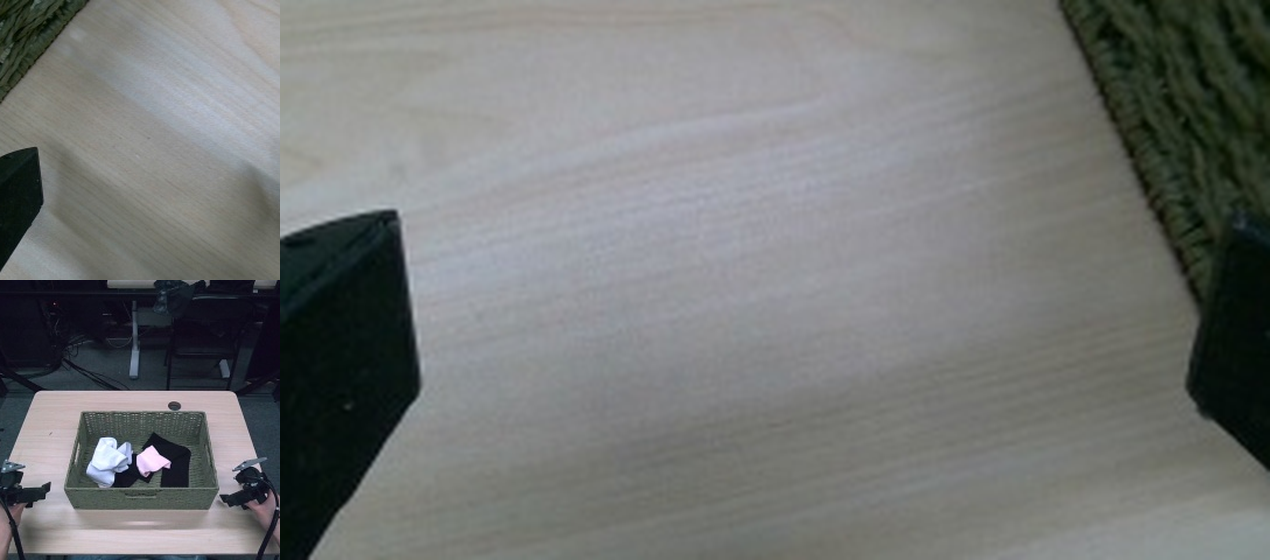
### What's the range from the camera to the basket wall at [1260, 38]?
a. 0.466 metres
b. 0.145 metres
c. 0.260 metres
d. 0.081 metres
b

### What's the range from the camera to pixel [1216, 16]?
a. 0.446 metres
b. 0.262 metres
c. 0.154 metres
d. 0.760 metres
c

### What's the range from the camera to pixel [282, 186]?
a. 0.087 metres
b. 0.169 metres
b

### What's the range from the camera to pixel [487, 469]?
a. 0.154 metres
b. 0.224 metres
a

### What's the range from the camera to pixel [834, 525]?
a. 0.157 metres
b. 0.075 metres
c. 0.330 metres
a

### What's the range from the camera to pixel [712, 271]?
a. 0.172 metres
b. 0.327 metres
a

### Which sits further from the lens, pixel [733, 71] or pixel [609, 532]?
a. pixel [733, 71]
b. pixel [609, 532]
a

### What's the straight distance from the basket wall at [1260, 38] over to pixel [712, 271]?
a. 0.113 metres
b. 0.175 metres
a

